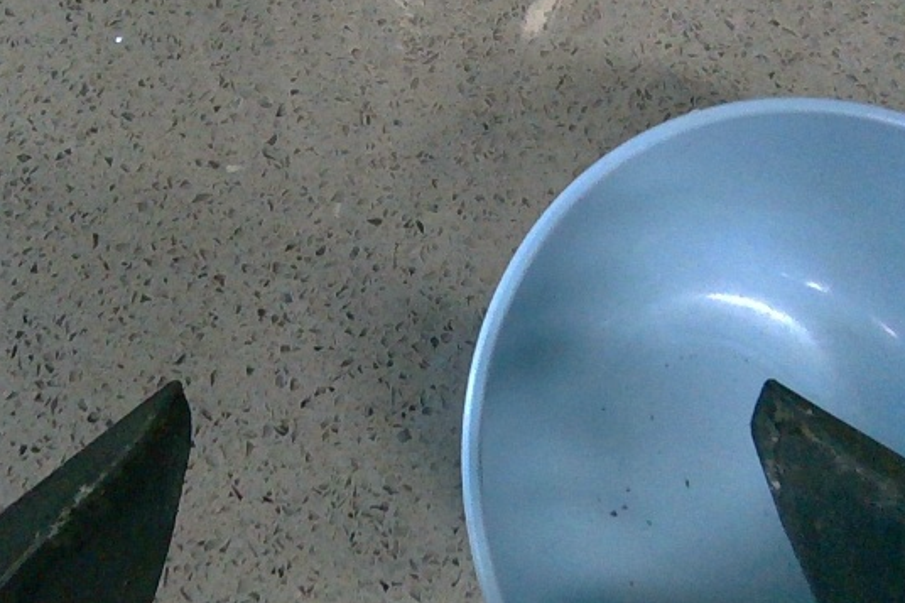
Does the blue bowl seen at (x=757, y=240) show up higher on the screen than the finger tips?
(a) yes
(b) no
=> (a) yes
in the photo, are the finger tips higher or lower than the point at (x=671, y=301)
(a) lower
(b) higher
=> (a) lower
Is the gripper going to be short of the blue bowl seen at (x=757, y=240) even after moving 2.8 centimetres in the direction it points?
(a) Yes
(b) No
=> (a) Yes
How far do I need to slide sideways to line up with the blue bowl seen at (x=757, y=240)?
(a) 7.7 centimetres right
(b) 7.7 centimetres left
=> (a) 7.7 centimetres right
